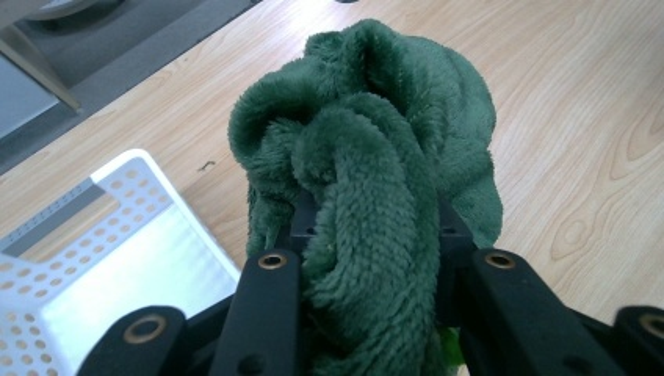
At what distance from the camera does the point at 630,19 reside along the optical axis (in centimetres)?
37.6

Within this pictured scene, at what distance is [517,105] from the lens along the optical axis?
34.2 cm

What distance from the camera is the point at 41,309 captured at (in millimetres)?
296

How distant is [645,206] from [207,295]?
377 mm

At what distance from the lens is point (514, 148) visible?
12.63 inches

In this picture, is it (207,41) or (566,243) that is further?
(207,41)

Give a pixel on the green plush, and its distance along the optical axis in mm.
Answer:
(375, 180), 68 mm

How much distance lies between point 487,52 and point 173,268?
39.6 centimetres

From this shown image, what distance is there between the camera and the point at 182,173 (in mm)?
353

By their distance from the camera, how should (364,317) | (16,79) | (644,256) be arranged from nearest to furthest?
(364,317)
(644,256)
(16,79)

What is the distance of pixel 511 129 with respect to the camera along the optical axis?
33.1cm

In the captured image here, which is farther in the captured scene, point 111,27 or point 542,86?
point 111,27

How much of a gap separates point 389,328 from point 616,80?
1.369 ft

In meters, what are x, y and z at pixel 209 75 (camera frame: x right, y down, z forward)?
(-0.150, -0.137, 0.413)

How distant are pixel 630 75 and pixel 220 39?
0.467 meters

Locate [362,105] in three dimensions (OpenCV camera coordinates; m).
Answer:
(0.007, -0.020, 0.082)

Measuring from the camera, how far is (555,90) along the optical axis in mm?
346

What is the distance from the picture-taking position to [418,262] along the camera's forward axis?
6.6 centimetres
